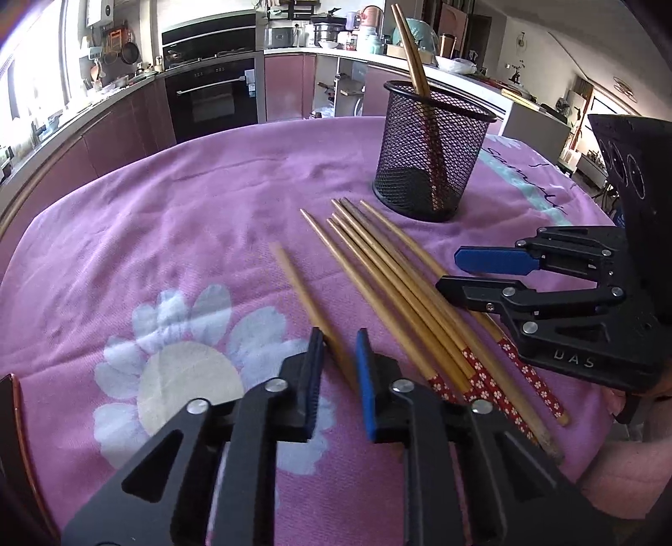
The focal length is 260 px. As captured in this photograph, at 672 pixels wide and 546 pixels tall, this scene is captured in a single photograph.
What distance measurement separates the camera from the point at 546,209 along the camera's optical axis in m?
0.241

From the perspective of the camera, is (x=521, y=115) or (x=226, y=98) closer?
(x=521, y=115)

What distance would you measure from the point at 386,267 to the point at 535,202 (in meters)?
0.250

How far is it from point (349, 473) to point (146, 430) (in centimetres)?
10.0

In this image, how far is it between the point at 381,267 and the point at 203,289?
0.110 m

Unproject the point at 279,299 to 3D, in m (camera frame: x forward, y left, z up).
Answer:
(0.141, 0.032, -0.016)

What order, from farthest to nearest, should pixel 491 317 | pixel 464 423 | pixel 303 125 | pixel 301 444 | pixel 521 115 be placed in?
pixel 521 115, pixel 303 125, pixel 491 317, pixel 301 444, pixel 464 423

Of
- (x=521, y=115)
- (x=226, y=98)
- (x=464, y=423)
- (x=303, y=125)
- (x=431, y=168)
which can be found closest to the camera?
(x=464, y=423)

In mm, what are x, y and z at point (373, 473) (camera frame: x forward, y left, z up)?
(87, -16, -89)

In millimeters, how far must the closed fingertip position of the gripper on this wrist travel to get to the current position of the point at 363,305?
25

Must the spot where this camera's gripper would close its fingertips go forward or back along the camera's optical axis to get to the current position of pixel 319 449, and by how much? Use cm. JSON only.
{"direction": "back", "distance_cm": 3.7}

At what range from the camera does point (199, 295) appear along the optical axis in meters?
0.137

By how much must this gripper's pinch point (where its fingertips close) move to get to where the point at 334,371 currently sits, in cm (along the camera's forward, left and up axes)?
(-1.2, 0.2, -1.4)

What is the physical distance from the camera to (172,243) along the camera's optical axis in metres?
0.161

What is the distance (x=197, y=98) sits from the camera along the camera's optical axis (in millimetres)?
1516

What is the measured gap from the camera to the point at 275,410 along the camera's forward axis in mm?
69

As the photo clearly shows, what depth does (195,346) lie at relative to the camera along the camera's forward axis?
11.7cm

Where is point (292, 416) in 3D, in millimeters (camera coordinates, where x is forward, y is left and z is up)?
(67, 14, -43)

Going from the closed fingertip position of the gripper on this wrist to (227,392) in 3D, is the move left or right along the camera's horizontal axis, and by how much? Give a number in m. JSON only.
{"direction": "left", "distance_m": 0.052}

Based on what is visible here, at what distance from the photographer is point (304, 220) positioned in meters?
0.185

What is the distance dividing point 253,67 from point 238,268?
7.280 ft

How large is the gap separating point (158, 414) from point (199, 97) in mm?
2292

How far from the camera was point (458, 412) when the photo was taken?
6.9cm

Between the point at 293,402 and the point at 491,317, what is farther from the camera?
the point at 491,317

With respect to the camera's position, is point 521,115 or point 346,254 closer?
point 346,254

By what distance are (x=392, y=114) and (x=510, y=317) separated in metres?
0.150

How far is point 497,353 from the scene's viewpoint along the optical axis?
0.125 m
